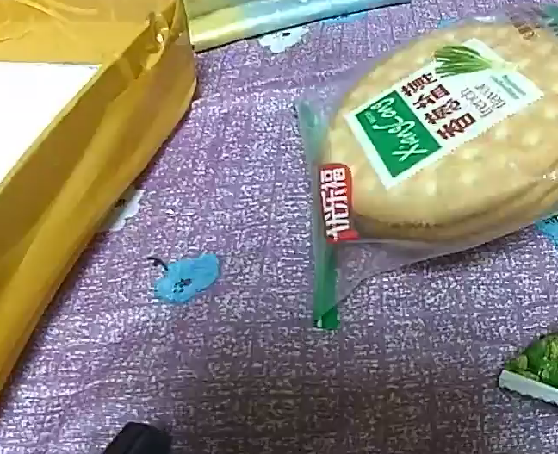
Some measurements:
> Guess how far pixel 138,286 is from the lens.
Close to 14.4 centimeters.
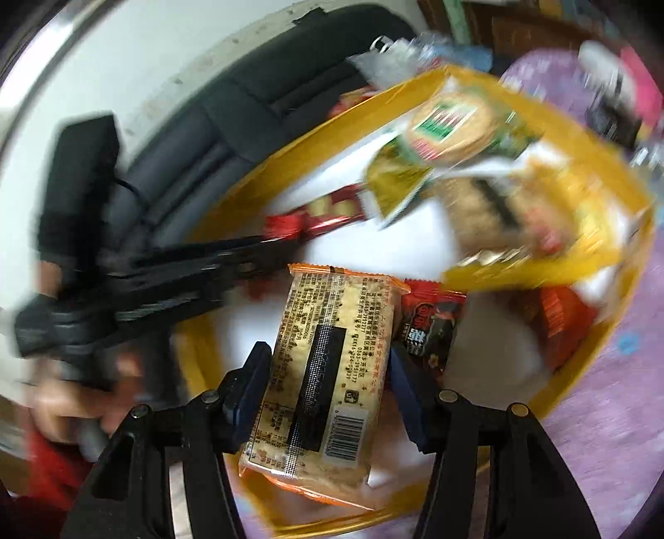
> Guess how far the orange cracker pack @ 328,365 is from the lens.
Close to 10.9 centimeters.
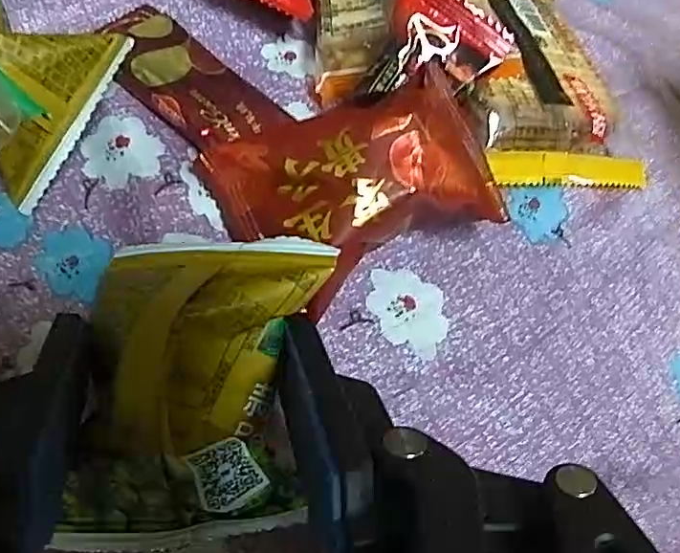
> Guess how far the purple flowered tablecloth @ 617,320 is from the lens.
Close to 17.8 centimeters.
